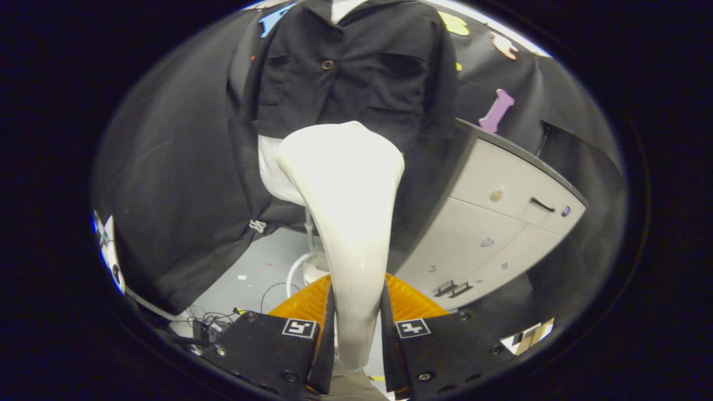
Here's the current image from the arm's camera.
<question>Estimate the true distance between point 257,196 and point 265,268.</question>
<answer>Estimated: 60.8 cm.</answer>
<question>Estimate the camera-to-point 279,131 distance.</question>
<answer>Point 279,131 sits about 33.2 cm away.</answer>
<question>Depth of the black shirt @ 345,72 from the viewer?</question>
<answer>About 25.3 cm.</answer>
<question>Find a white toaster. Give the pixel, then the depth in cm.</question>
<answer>This image doesn't seem to have a white toaster in it.</answer>
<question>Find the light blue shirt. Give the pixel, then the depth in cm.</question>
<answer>There isn't a light blue shirt in this view.</answer>
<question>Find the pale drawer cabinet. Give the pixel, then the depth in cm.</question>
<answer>501,223, 34.7 cm</answer>
